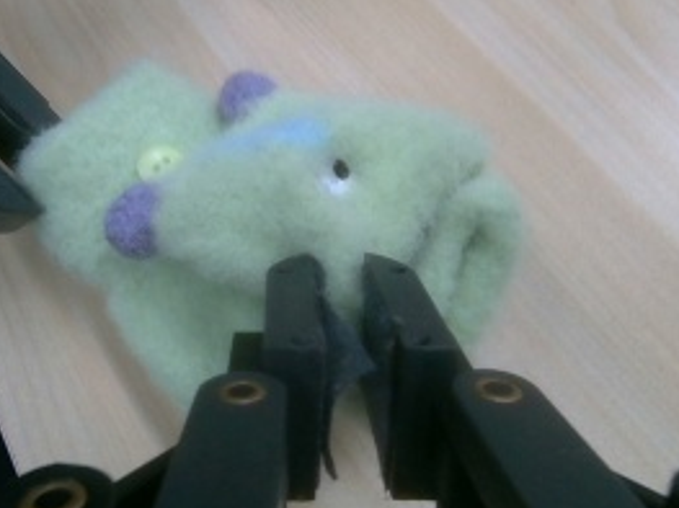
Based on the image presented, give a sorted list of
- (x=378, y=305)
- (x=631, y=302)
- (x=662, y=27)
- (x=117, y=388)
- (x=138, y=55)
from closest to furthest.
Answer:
1. (x=378, y=305)
2. (x=117, y=388)
3. (x=631, y=302)
4. (x=138, y=55)
5. (x=662, y=27)

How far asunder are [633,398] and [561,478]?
118 millimetres

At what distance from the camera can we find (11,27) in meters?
0.19

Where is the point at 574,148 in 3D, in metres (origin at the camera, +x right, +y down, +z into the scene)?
(0.076, -0.035, 0.192)

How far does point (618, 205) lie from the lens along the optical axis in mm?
185

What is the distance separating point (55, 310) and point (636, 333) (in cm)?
16.6

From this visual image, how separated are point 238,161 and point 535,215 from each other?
11.7 cm

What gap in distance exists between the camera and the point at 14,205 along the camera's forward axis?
0.12 meters

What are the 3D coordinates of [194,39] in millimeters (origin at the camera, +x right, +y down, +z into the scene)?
(-52, -77, 198)

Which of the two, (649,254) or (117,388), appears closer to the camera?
(117,388)

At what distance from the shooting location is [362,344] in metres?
0.09

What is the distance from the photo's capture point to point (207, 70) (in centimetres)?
19.3

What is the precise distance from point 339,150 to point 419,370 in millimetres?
40

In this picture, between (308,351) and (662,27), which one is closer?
(308,351)

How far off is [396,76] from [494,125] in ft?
0.12

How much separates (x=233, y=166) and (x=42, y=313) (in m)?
0.10

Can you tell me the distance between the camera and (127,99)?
0.402 ft

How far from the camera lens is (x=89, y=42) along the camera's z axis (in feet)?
0.64

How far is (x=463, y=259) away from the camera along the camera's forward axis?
0.369 ft

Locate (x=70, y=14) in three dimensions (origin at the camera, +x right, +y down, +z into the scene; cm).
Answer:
(-9.9, -8.9, 19.9)

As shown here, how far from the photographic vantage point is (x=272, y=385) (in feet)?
0.23

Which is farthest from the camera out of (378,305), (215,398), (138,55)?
(138,55)

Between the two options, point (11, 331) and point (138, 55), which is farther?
point (138, 55)
